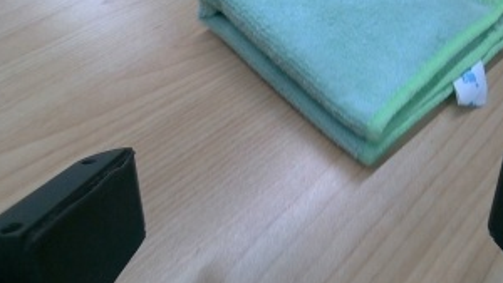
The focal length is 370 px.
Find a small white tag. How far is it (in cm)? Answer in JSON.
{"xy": [470, 86], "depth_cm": 17.4}
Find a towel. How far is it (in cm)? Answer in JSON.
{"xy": [361, 37], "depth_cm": 17.2}
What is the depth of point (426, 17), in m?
0.18
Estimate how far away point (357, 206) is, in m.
0.15
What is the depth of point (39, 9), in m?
0.20
